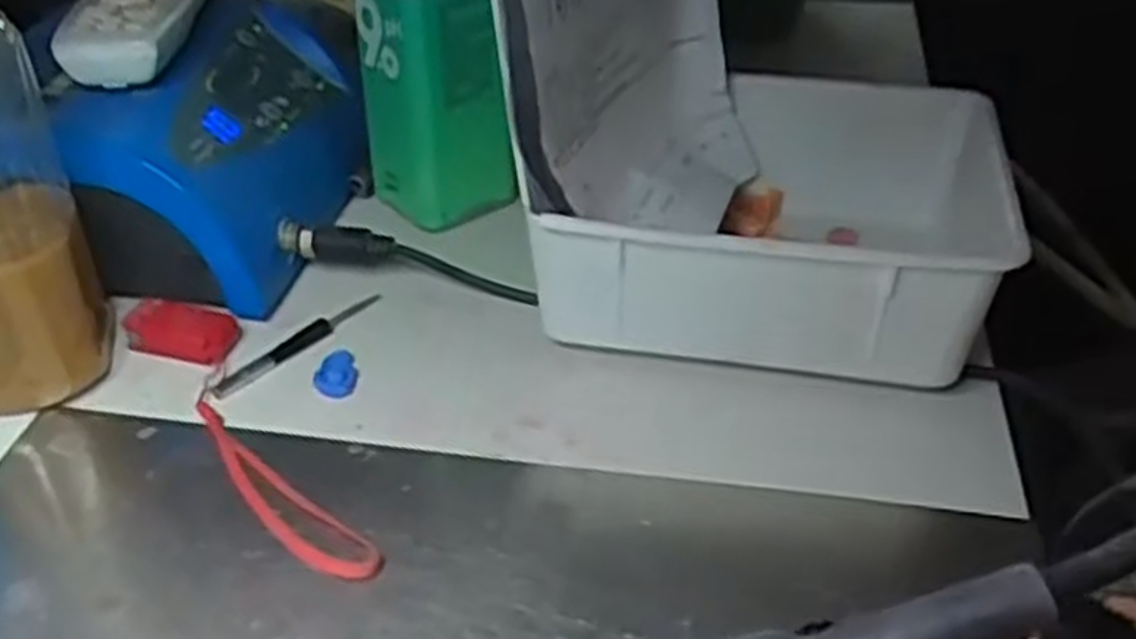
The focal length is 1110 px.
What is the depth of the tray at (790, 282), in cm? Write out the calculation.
Opposite edges: (523, 203), (1028, 241)
True size: about 20.9 cm
Size in pixels = sqrt((1028 - 523)^2 + (241 - 203)^2) = 506 px
Depth = focal length * true size / size in pixels = 1110 * 20.9 / 506 = 45.8 cm
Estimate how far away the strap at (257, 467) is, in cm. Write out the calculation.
Opposite edges: (197, 410), (380, 568)
True size: about 8.6 cm
Size in pixels = sqrt((380 - 197)^2 + (568 - 410)^2) = 242 px
Depth = focal length * true size / size in pixels = 1110 * 8.6 / 242 = 39.4 cm
